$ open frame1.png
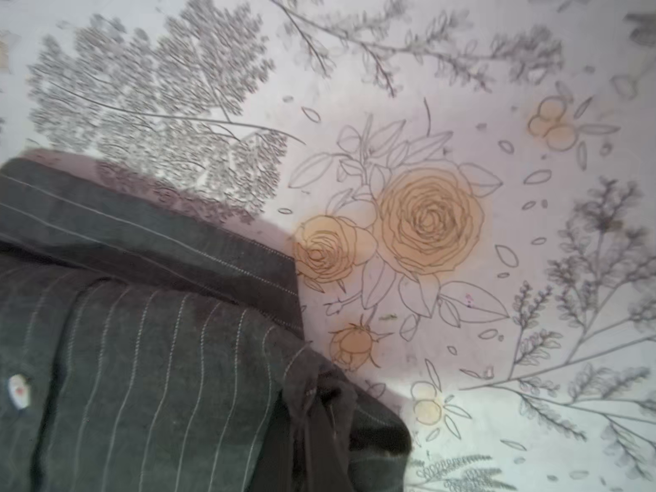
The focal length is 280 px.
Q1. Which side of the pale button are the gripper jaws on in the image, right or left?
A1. right

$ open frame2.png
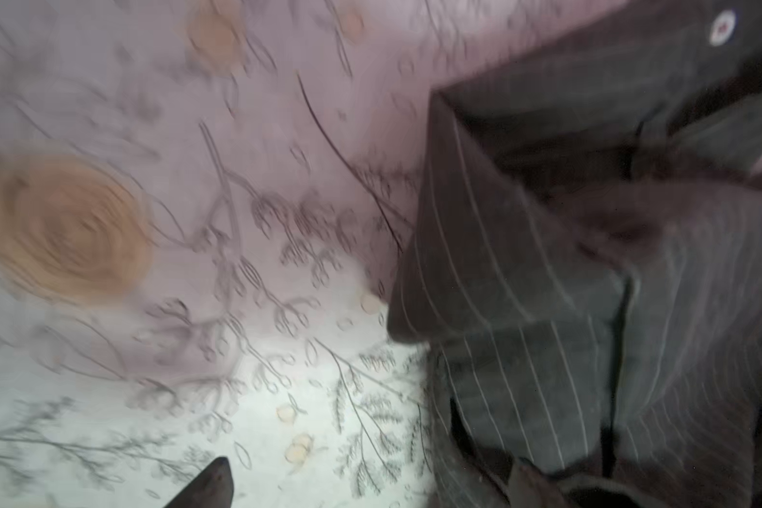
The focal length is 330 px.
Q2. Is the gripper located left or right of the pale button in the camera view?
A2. left

